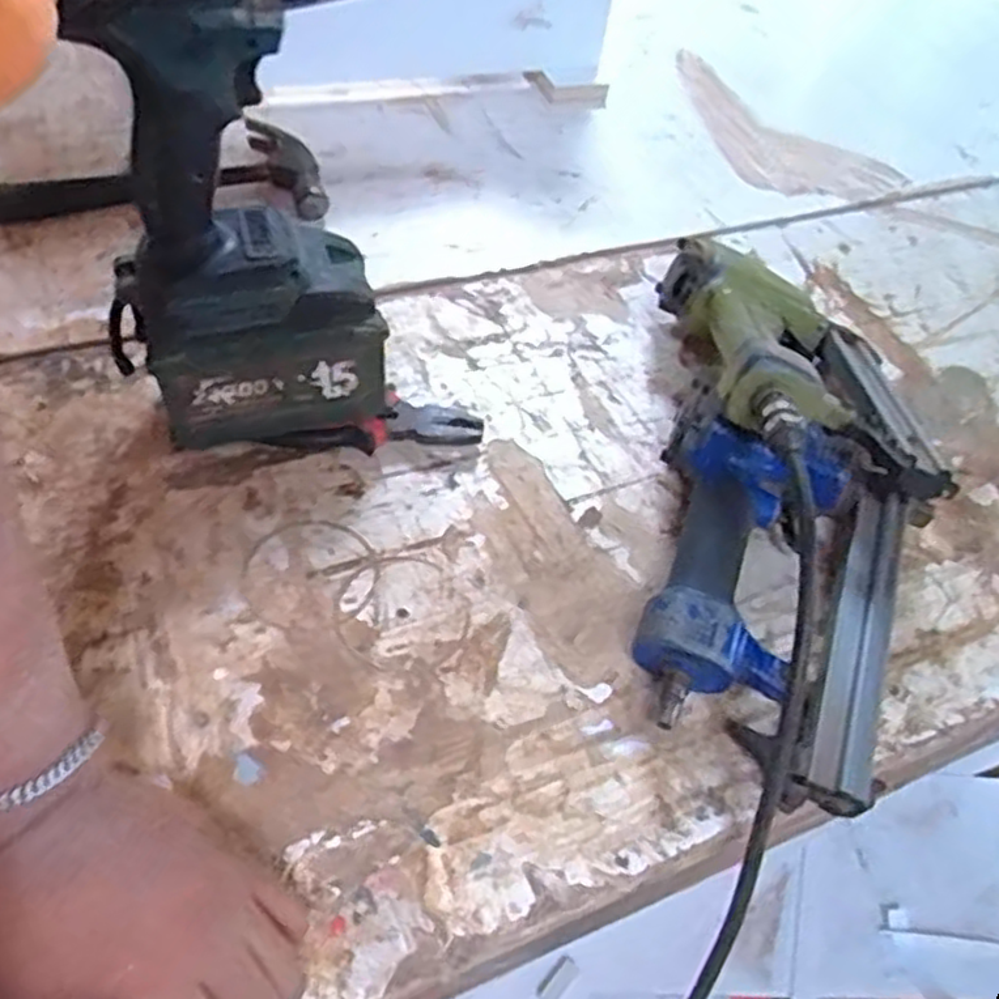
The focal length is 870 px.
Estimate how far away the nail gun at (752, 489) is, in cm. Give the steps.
Edges: (819, 309), (783, 809)
Real size ≈ 29.5 cm
Apparent size = √((819 - 783)² + (809 - 309)²) = 501 px
Depth = focal length · real size / apparent size = 870 · 29.5 / 501 = 51.2 cm
